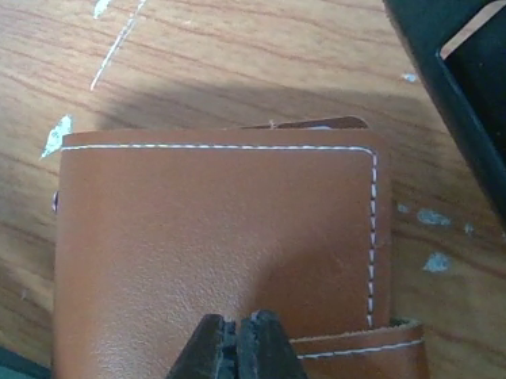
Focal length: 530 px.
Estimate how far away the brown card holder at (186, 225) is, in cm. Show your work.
Physical span ≈ 7.2 cm
Opposite edges: (56, 306), (389, 287)
Span in pixels = √((389 - 56)² + (306 - 287)²) = 334 px
Depth = focal length · physical span / span in pixels = 530 · 7.2 / 334 = 11.4 cm
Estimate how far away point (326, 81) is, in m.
0.12
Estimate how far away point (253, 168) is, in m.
0.11
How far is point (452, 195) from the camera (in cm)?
10.6
